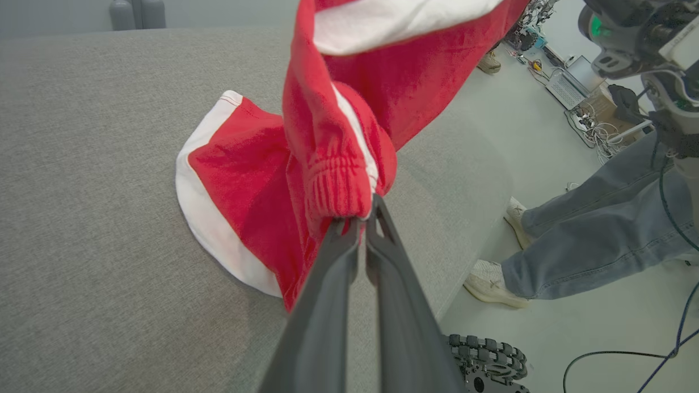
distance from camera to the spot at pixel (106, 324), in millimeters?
Its depth is about 168 millimeters.
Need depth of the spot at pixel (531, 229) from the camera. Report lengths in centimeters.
Looks like 89.2 centimeters.
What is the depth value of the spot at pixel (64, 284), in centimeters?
The spot at pixel (64, 284) sits about 16.6 centimeters away.
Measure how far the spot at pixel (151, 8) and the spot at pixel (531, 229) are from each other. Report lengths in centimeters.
That's roughly 115.2 centimeters.
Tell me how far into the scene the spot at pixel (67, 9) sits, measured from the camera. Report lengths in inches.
Approximately 16.4 inches.
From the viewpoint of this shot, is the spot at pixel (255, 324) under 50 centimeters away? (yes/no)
Yes
